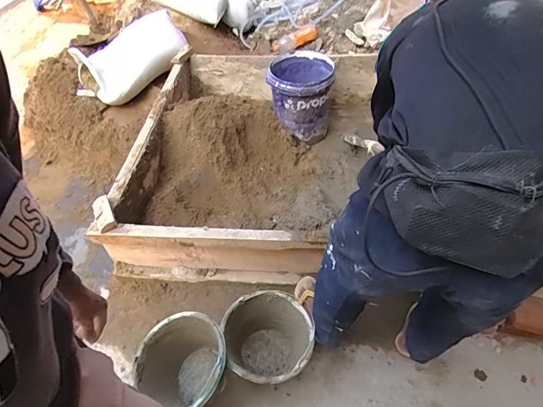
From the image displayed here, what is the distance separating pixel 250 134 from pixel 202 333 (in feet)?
3.12

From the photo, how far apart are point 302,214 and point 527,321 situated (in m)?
0.80

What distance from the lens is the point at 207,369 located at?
3.838 ft

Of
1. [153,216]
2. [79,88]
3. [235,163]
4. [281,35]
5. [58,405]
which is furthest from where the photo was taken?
[281,35]

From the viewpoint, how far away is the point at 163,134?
5.459ft

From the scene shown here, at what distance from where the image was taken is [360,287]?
726 mm

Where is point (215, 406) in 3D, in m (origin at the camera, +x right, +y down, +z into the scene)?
(-0.167, 0.606, 1.113)

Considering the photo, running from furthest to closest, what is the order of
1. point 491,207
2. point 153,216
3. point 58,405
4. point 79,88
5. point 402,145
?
point 79,88
point 153,216
point 402,145
point 491,207
point 58,405

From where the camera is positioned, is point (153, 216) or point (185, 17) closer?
point (153, 216)

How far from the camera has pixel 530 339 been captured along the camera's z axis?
1.21 metres

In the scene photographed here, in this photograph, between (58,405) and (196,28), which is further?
(196,28)

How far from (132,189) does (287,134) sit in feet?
2.61

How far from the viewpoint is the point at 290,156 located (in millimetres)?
1799

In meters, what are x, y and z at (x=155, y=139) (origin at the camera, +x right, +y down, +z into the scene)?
(-0.499, -0.275, 1.603)

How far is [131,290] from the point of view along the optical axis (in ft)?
4.52

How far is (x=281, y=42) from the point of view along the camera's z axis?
2197 millimetres

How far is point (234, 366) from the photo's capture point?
101.7 centimetres

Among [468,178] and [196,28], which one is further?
[196,28]

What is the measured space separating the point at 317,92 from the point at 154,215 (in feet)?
2.86

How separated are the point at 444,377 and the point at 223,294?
763 millimetres

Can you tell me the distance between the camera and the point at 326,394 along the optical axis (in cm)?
112.6

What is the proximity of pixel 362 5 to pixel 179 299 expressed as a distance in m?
1.75

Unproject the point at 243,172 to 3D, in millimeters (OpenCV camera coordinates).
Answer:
(-124, -137, 1670)
